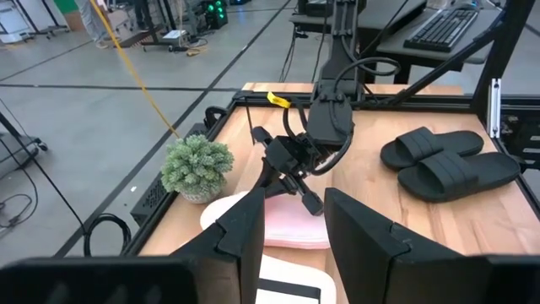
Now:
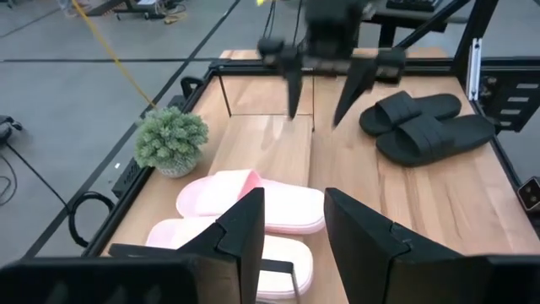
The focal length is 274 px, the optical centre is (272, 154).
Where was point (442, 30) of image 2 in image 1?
[460, 70]
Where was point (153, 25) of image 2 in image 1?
[177, 57]
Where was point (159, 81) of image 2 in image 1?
[179, 108]
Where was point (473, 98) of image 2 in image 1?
[495, 136]
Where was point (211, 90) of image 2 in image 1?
[234, 120]
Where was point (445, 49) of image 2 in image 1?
[464, 87]
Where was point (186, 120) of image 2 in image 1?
[214, 148]
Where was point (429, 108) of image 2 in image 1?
[451, 144]
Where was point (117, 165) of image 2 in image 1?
[133, 189]
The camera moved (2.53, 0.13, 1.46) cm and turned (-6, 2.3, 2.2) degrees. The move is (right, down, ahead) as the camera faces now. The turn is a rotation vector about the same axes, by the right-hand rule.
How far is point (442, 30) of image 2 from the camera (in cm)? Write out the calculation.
In image 1: (460, 70)
Lens distortion: small
Corrected for the turn = (460, 70) rotated by (6, -2.3, -2.2) degrees = (447, 33)
Shift in x = 447 - 442 = 5 px, too small to triangulate
Depth ≈ 91.9 cm
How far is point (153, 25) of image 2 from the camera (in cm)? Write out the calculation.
In image 1: (177, 57)
Lens distortion: small
Corrected for the turn = (177, 57) rotated by (6, -2.3, -2.2) degrees = (156, 26)
Shift in x = 156 - 153 = 3 px, too small to triangulate
Depth ≈ 385.2 cm
